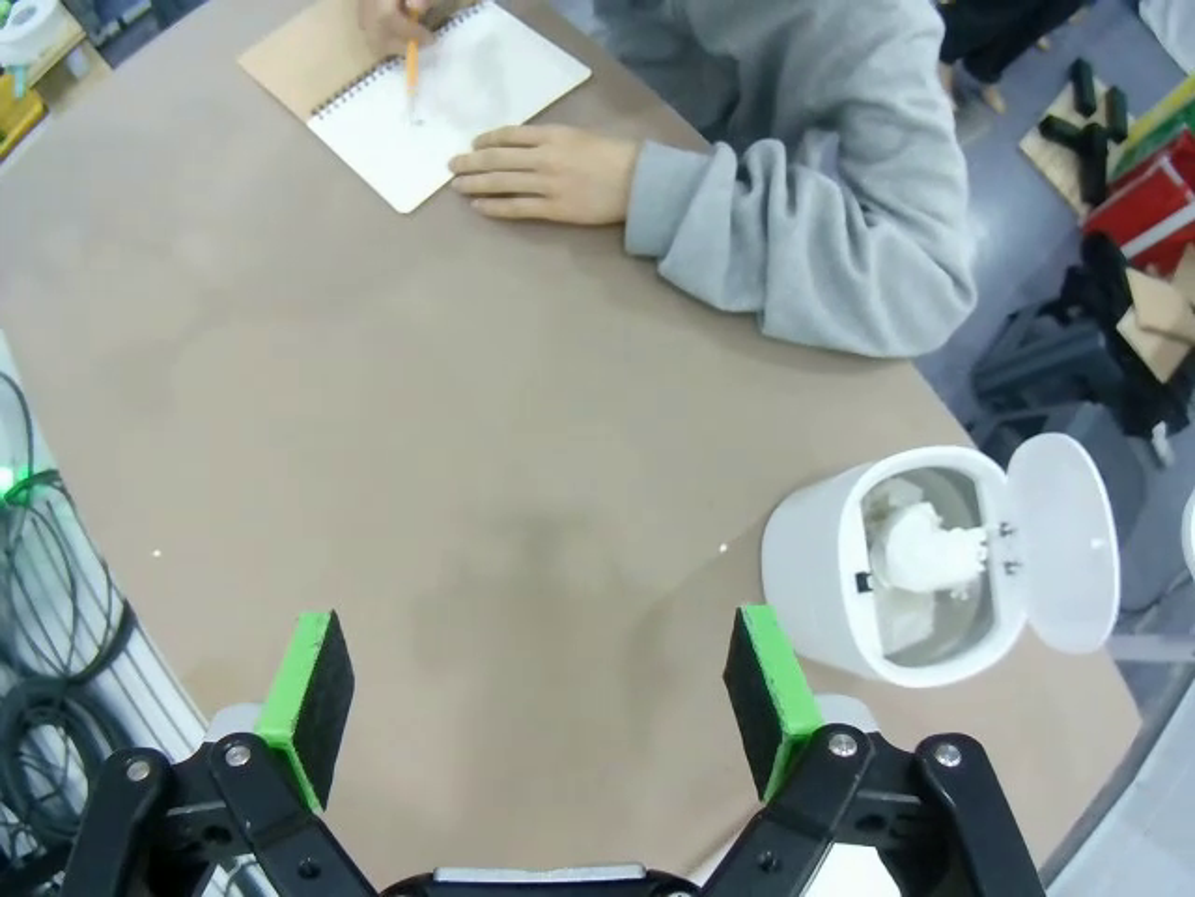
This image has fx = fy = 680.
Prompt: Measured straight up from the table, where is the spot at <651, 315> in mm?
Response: ~0 mm

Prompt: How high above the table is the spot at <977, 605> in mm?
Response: ~111 mm

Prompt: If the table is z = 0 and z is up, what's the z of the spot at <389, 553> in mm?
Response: ~0 mm

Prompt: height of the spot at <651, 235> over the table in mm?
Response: ~37 mm

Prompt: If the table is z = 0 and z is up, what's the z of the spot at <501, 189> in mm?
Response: ~26 mm

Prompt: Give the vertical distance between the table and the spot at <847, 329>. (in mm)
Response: ~30 mm

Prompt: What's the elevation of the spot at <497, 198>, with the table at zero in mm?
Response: ~15 mm

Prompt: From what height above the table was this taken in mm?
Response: ~467 mm

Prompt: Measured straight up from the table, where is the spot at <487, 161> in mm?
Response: ~34 mm

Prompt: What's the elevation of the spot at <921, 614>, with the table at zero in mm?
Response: ~97 mm

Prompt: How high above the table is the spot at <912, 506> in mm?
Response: ~113 mm

